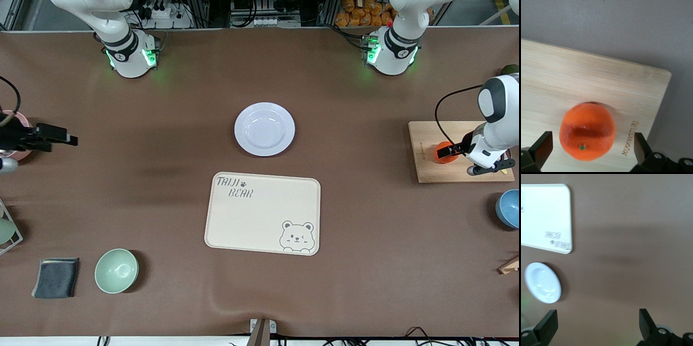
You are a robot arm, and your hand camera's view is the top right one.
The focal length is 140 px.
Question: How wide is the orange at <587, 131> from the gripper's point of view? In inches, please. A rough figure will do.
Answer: 3 in.

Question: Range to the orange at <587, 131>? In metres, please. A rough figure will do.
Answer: 0.16 m.

